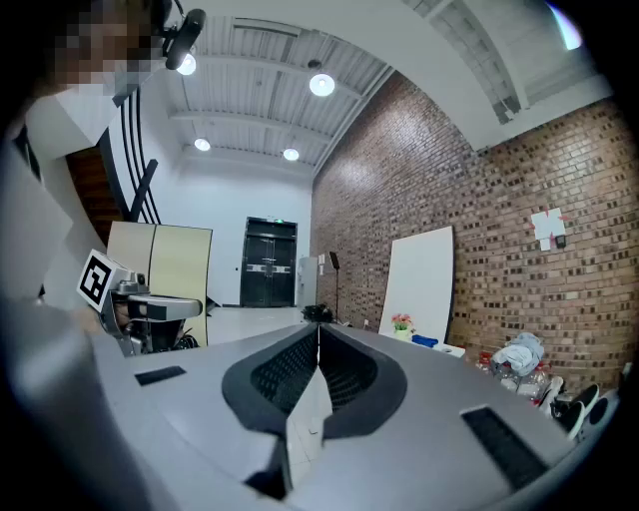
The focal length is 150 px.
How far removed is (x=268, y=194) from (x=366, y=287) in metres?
4.79

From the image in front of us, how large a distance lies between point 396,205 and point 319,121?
3924 mm

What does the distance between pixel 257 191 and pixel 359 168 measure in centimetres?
385.8

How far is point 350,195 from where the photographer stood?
330.6 cm

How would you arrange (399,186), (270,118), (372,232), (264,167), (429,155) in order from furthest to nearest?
1. (264,167)
2. (270,118)
3. (372,232)
4. (399,186)
5. (429,155)

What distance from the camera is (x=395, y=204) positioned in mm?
2117

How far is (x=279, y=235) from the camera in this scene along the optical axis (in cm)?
538.6

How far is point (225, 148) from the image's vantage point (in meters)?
4.62

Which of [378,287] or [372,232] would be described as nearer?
[378,287]

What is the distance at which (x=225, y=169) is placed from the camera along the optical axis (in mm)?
4682

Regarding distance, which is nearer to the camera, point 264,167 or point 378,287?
point 378,287

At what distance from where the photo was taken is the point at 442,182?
141.3 cm

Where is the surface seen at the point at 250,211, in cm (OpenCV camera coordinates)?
(-248.3, -150.6, 499.6)

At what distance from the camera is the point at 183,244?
1.68 m

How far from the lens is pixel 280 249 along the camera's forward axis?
17.632 feet

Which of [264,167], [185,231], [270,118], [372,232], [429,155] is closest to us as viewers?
[429,155]

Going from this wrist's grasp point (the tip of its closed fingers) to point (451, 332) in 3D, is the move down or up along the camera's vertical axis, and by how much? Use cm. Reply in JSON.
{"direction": "down", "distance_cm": 77.9}

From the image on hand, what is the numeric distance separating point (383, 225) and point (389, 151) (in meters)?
1.34

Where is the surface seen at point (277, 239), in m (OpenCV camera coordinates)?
(-1.552, -0.517, 5.349)

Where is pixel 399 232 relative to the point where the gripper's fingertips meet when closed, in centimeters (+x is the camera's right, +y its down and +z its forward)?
(117.9, -36.3, 193.5)

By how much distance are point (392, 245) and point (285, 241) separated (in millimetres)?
4139

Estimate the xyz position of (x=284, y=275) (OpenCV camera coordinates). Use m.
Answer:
(-1.295, 0.828, 5.350)

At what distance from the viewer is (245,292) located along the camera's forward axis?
15.601 ft

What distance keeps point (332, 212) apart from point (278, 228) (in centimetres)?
231.2

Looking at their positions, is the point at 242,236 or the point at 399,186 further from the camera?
the point at 242,236

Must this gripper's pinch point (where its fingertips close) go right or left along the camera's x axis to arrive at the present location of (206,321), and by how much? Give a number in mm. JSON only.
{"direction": "left", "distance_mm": 1564}

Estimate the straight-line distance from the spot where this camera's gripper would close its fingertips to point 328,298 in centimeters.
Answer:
398.2
